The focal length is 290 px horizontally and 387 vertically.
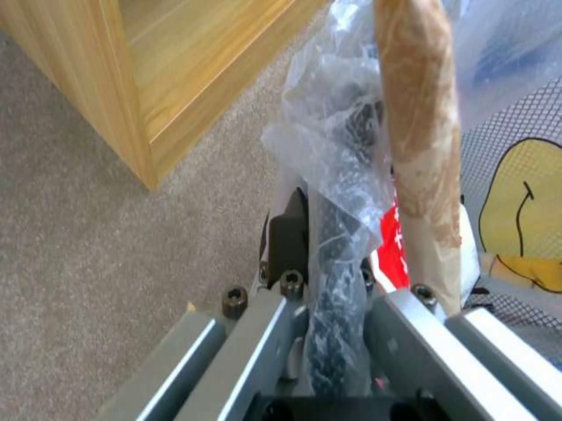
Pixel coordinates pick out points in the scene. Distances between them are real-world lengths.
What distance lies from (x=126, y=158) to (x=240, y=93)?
0.763ft

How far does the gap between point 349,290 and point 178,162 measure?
1.485 ft

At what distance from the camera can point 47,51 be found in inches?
16.05

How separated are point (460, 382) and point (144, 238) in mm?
456

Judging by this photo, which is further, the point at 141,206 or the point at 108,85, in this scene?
the point at 141,206

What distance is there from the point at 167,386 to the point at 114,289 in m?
0.409

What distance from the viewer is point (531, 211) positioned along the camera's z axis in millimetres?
204

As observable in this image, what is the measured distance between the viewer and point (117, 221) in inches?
17.37

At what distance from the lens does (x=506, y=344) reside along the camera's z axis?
72 mm

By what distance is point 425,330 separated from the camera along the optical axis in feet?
0.251

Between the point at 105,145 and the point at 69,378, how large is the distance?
10.60 inches

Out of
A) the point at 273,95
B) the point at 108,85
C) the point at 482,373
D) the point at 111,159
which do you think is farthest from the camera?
the point at 273,95

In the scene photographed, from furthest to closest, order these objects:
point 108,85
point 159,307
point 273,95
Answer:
point 273,95 > point 159,307 > point 108,85

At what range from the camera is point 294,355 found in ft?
0.320

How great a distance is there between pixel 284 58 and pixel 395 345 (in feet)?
2.016

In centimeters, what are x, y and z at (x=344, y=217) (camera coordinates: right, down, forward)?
(2.3, 0.1, 10.4)

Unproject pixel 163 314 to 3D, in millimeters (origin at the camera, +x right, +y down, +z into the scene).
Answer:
(-171, 112, 416)

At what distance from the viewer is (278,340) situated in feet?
0.281

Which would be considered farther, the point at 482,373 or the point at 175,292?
the point at 175,292

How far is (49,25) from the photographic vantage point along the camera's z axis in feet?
1.126

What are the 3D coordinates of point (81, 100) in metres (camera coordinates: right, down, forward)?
(-0.308, -0.130, 0.436)

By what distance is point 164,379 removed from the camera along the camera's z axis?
6.6cm

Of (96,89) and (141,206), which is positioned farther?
(141,206)
